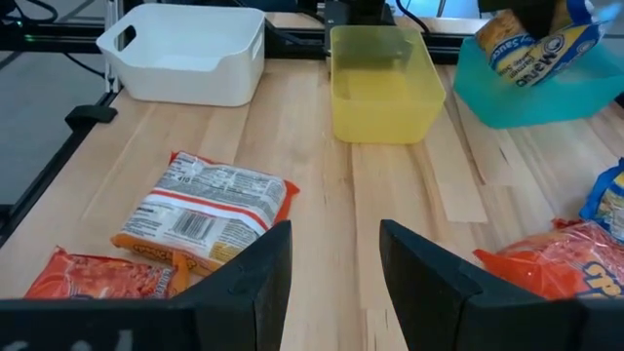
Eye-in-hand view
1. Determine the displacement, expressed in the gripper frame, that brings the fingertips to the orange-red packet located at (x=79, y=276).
Shift 0.181 m to the left, 0.095 m down and 0.095 m forward.
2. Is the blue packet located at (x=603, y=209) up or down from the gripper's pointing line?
In the gripper's frame, the vertical direction toward the blue packet located at (x=603, y=209) is down.
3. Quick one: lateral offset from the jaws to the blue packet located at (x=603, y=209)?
About 0.265 m to the right, I think.
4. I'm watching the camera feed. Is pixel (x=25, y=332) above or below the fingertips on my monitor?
Pixel (x=25, y=332) appears below the fingertips in the photo.
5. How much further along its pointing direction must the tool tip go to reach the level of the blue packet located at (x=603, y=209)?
0.171 m or so.
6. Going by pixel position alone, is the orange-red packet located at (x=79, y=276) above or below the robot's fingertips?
The orange-red packet located at (x=79, y=276) appears below the robot's fingertips in the frame.
